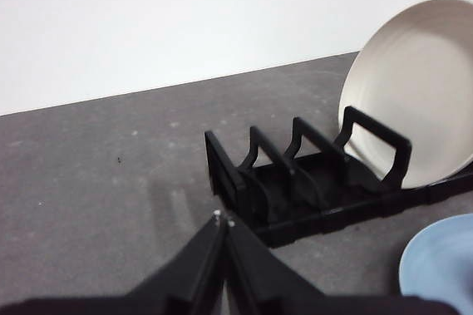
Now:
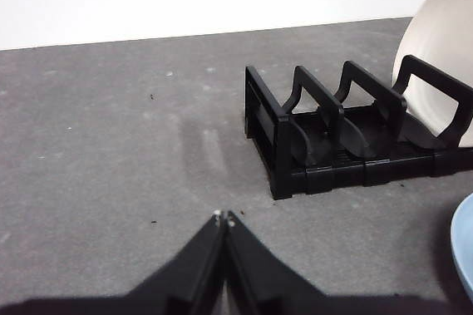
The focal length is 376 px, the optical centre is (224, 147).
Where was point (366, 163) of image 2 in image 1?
[322, 213]
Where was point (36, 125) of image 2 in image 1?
[6, 204]
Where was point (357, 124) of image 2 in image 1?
[312, 173]
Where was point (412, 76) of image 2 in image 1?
[355, 124]
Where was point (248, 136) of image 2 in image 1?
[214, 193]
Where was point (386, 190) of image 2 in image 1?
[343, 236]
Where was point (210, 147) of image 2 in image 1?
[179, 209]
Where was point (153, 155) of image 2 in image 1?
[125, 224]
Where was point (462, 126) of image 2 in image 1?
[402, 170]
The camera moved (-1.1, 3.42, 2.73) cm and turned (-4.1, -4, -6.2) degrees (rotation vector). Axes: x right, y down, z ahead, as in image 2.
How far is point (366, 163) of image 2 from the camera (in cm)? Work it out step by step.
Match in image 1: (322, 213)
Lens distortion: small
Corrected for the turn = (322, 213) rotated by (4.1, 4, 6.2) degrees = (343, 198)
Shift in y = 198 - 163 = 35 px
Pixels from centre = 198 - 147 = 51 px
Depth = (focal length · move down - pixels from centre · move ahead) / shift = (376 · 3.42 - 51 · 2.73) / 35 = (1285.92 - 139.23) / 35 = 1146.69 / 35 = 32.8 cm
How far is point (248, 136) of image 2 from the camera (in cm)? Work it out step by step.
Match in image 1: (214, 193)
Lens distortion: small
Corrected for the turn = (214, 193) rotated by (4.1, 4, 6.2) degrees = (237, 166)
Shift in y = 166 - 136 = 30 px
Pixels from centre = 166 - 147 = 19 px
Depth = (focal length · move down - pixels from centre · move ahead) / shift = (376 · 3.42 - 19 · 2.73) / 30 = (1285.92 - 51.87) / 30 = 1234.05 / 30 = 41.1 cm
